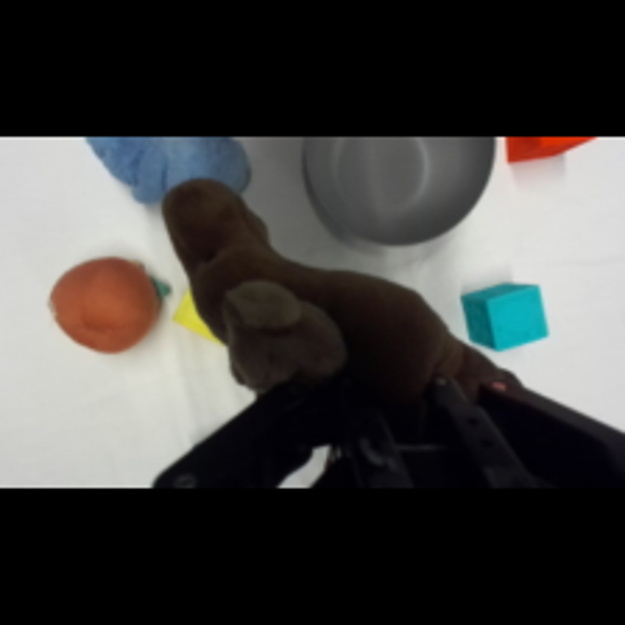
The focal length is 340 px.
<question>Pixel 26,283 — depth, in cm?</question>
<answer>It's about 36 cm away.</answer>
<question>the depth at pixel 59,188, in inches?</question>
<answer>The depth is 14 in.</answer>
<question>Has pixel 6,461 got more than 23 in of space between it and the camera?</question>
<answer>no</answer>
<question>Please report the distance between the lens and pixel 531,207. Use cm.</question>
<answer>Maybe 38 cm.</answer>
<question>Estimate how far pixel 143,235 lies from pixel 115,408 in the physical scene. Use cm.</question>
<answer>approx 20 cm</answer>
